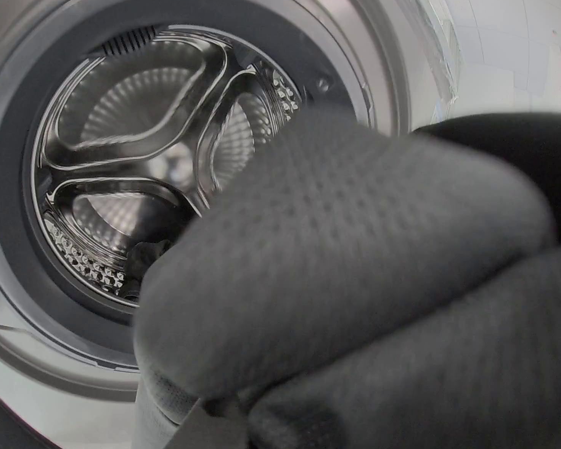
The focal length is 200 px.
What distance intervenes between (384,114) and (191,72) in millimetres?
338

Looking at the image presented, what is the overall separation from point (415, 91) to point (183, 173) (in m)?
0.380

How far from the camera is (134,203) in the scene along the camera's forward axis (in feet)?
1.063

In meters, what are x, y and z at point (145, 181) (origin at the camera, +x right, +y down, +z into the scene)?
(-0.248, -0.084, 0.315)

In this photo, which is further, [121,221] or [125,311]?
[121,221]

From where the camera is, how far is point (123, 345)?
0.128 meters

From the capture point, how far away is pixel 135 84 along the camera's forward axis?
24.8 cm

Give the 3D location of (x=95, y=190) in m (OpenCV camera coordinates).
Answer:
(-0.335, -0.069, 0.270)

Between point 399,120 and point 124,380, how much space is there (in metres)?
0.404

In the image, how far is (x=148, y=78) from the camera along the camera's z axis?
10.07 inches

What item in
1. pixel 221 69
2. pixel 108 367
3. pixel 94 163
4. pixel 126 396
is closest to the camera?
pixel 108 367

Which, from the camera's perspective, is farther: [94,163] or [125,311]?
[94,163]

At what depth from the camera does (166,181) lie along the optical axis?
0.335 m

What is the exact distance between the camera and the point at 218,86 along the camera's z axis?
32.8 centimetres

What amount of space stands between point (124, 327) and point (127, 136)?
303 mm

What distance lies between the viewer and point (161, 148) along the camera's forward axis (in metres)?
0.297

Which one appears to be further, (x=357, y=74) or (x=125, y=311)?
(x=125, y=311)

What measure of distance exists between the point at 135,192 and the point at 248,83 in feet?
1.049

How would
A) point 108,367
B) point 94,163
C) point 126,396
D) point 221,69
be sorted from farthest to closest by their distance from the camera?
point 221,69 > point 94,163 > point 126,396 > point 108,367

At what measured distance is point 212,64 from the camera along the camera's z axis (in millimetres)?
310

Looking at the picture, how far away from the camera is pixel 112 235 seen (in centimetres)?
32.1

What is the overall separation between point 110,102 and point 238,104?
0.247 m

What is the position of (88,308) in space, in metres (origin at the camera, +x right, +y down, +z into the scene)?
(-0.184, 0.079, 0.128)
